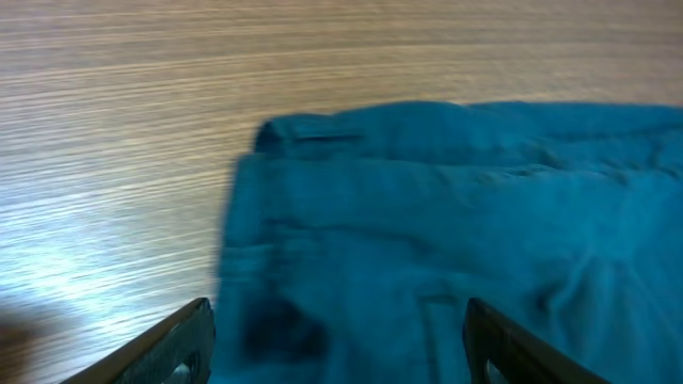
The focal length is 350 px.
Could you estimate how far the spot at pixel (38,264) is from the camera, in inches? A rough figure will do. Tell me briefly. Roughly 7 in.
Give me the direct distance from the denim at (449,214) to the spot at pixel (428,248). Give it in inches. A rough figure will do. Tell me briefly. Around 1 in.
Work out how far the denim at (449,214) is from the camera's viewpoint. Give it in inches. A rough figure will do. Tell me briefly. Its depth is about 8 in.
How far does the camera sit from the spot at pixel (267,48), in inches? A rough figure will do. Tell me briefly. Roughly 9 in.
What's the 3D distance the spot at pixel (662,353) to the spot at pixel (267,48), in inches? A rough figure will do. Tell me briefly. I'd say 12 in.
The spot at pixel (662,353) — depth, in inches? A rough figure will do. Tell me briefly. The depth is 9 in.
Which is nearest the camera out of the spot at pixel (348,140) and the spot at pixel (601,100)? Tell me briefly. The spot at pixel (348,140) sits closer.
